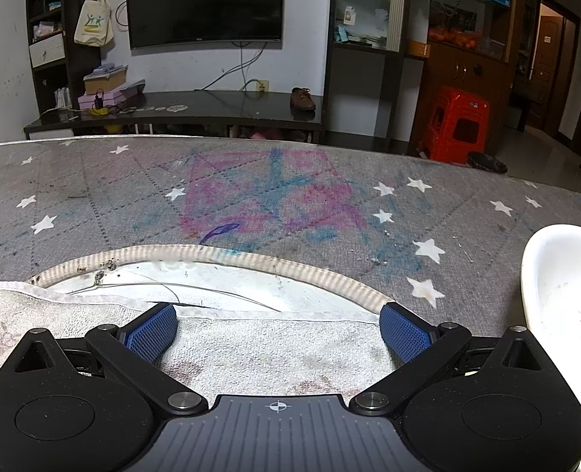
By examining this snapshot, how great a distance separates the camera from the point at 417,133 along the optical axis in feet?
6.614

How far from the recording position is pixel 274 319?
15.4 centimetres

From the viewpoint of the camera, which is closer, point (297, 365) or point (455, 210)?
point (297, 365)

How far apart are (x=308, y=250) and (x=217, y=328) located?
0.080 m

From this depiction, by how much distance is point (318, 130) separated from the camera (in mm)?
1595

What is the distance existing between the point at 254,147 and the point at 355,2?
5.616 feet

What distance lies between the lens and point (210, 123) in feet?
5.263

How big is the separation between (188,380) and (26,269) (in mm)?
146

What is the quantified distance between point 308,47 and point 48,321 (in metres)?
2.123

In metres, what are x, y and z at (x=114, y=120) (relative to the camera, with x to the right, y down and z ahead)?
(-1.027, -0.682, 1.582)

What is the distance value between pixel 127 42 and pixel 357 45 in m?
1.584

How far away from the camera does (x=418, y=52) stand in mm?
1605

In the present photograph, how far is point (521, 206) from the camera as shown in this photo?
27.2cm

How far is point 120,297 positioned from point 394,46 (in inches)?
69.29

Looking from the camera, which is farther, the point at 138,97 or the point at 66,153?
the point at 138,97

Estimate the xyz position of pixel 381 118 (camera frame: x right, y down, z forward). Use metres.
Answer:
(0.587, -0.750, 1.885)

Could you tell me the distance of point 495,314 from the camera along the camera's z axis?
0.159 metres

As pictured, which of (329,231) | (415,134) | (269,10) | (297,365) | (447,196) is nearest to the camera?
(297,365)

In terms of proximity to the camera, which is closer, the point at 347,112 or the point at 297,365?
the point at 297,365

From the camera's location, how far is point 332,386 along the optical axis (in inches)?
4.95

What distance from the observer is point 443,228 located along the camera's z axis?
22.9 cm

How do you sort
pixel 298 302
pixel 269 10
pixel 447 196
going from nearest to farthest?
1. pixel 298 302
2. pixel 447 196
3. pixel 269 10

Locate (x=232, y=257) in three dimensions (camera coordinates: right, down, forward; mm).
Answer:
(-35, 13, 190)
